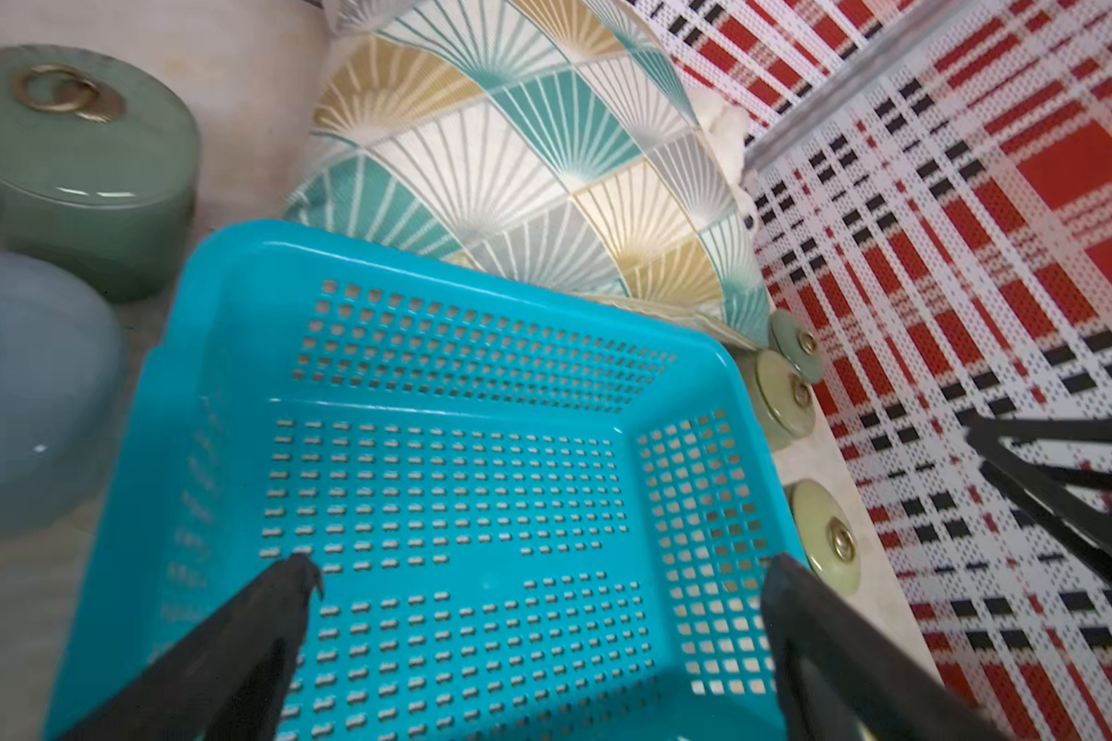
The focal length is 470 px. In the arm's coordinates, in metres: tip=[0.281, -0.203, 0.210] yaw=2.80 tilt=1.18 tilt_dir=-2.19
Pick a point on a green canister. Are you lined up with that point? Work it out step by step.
Green canister: at (76, 136)
Where the gripper would land, going straight down: (300, 640)
Offset right in the image ≈ -0.146 m
Offset up in the image ≈ 0.150 m
Image right, in the arm's axes = (cos(yaw), sin(yaw)) = (cos(2.80), sin(2.80)) = (-0.942, 0.335)
Image up, in the arm's axes = (-sin(yaw), cos(yaw)) = (-0.335, -0.942)
Move = offset right * image right + offset up * image up = -0.146 * (-0.942, 0.335) + 0.150 * (-0.335, -0.942) = (0.087, -0.190) m
New position = tip + move = (0.281, -0.203) + (0.087, -0.190) = (0.368, -0.393) m
Distance to move = sqrt(0.087^2 + (-0.190)^2) = 0.209 m
Lined up (within 0.02 m)? 0.209 >= 0.02, so no
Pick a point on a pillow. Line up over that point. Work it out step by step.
Pillow: at (507, 141)
Where the gripper would land, going straight down: (300, 640)
Offset right in the image ≈ 0.020 m
Offset up in the image ≈ 0.212 m
Image right, in the arm's axes = (cos(yaw), sin(yaw)) = (cos(2.80), sin(2.80)) = (-0.942, 0.335)
Image up, in the arm's axes = (-sin(yaw), cos(yaw)) = (-0.335, -0.942)
Move = offset right * image right + offset up * image up = 0.020 * (-0.942, 0.335) + 0.212 * (-0.335, -0.942) = (-0.090, -0.193) m
New position = tip + move = (0.281, -0.203) + (-0.090, -0.193) = (0.191, -0.396) m
Distance to move = sqrt((-0.090)^2 + (-0.193)^2) = 0.213 m
Lined up before moving (within 0.02 m)? 0.213 >= 0.02, so no
